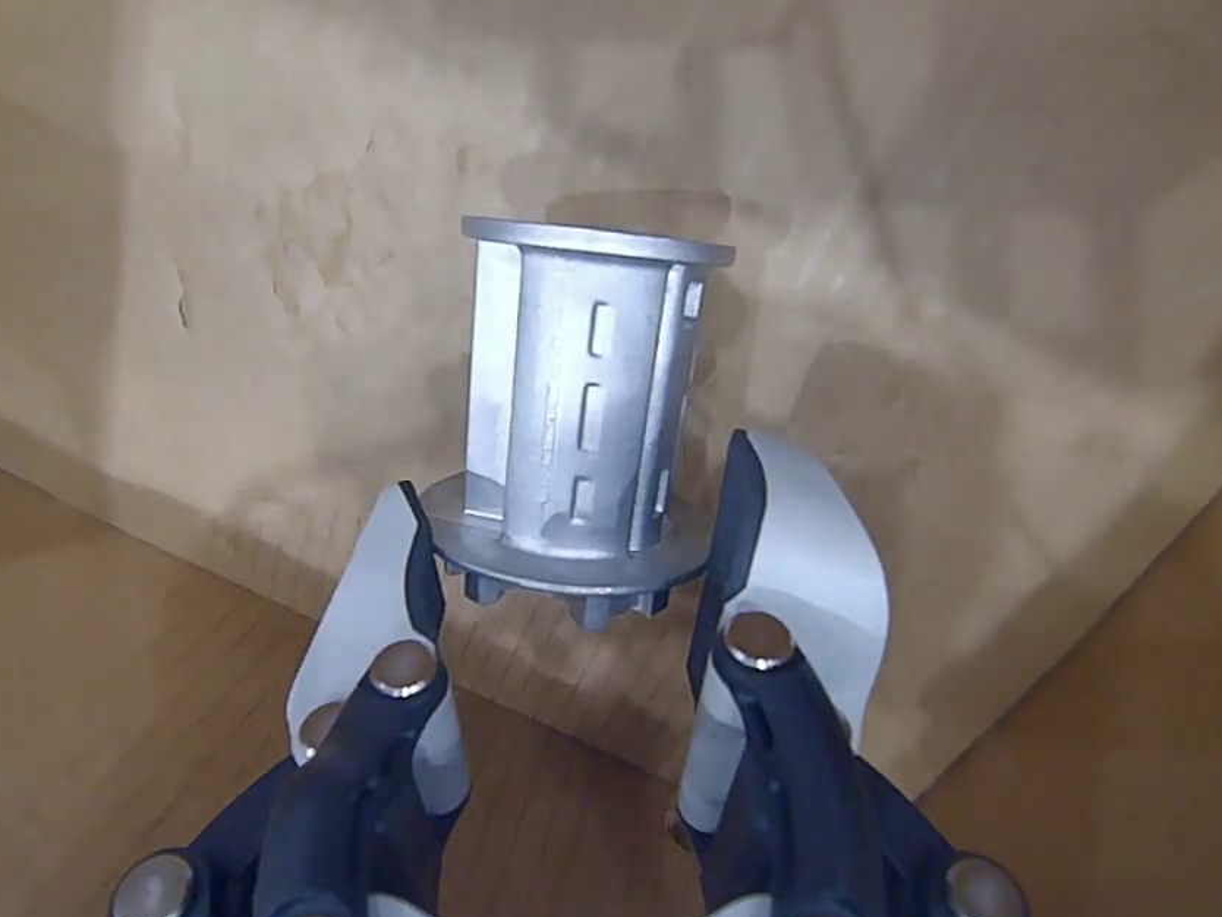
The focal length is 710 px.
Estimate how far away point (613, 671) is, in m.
0.190
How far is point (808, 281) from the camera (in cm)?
13.9
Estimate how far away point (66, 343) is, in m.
0.178
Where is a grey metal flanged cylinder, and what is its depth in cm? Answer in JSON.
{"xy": [586, 325], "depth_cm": 10.6}
